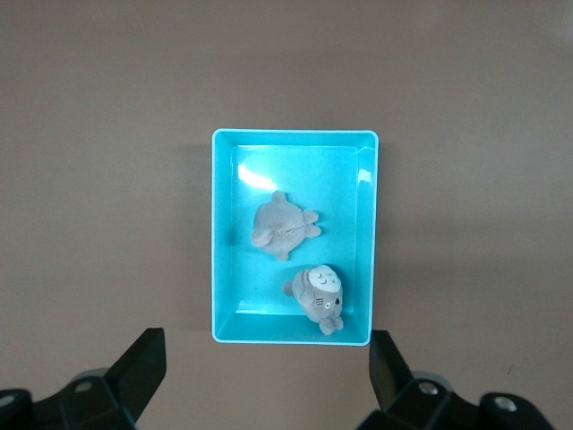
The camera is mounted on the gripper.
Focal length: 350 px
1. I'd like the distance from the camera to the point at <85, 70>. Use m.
0.597 m
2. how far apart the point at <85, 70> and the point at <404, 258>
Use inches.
25.5 in
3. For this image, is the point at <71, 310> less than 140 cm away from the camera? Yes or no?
Yes
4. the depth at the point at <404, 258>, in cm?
61.5 cm
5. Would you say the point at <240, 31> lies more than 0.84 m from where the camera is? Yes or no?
No
